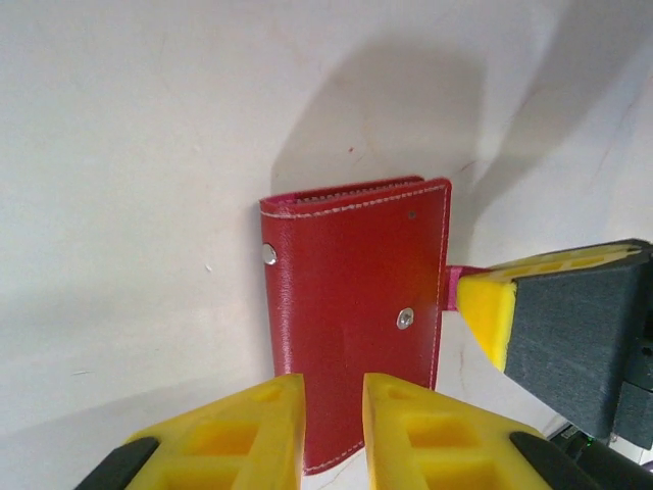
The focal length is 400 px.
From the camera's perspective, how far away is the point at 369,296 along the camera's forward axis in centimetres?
14.2

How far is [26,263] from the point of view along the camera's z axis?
0.315ft

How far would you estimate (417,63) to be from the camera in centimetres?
15.0

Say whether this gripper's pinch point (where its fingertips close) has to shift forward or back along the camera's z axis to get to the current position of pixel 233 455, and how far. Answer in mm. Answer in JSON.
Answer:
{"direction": "back", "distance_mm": 34}

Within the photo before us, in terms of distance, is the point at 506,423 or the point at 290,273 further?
the point at 290,273

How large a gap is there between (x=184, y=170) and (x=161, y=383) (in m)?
0.066

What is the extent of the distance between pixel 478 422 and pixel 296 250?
2.72 inches

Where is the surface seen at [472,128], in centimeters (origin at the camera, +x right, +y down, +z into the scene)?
(6.5, -5.2, 17.8)

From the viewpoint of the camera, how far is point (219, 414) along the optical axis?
0.072 m

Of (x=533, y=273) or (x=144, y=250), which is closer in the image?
(x=144, y=250)

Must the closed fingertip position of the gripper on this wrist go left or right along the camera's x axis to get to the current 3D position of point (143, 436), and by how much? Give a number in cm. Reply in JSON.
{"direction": "left", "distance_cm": 3.2}

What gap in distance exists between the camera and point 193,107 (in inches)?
4.29

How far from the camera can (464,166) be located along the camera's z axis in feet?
0.596

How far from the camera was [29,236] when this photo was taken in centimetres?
9.5

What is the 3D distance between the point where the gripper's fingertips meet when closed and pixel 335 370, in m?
0.049

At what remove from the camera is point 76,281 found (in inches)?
4.07

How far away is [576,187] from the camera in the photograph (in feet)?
0.819

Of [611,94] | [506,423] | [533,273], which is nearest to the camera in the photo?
[506,423]

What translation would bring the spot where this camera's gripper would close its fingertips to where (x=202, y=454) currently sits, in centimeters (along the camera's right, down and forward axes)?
(-2.2, 0.0, -2.8)

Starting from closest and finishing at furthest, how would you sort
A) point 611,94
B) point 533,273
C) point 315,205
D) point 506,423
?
point 506,423
point 315,205
point 533,273
point 611,94

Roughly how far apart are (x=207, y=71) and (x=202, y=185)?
0.031 meters

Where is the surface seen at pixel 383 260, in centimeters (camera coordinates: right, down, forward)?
(2.0, 0.6, 14.1)

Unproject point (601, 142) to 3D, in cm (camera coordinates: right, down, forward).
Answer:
(17.5, -6.5, 25.4)

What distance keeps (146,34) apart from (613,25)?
25.3 cm

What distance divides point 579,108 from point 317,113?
0.586 ft

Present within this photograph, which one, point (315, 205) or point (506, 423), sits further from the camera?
point (315, 205)

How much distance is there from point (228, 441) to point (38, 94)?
0.281ft
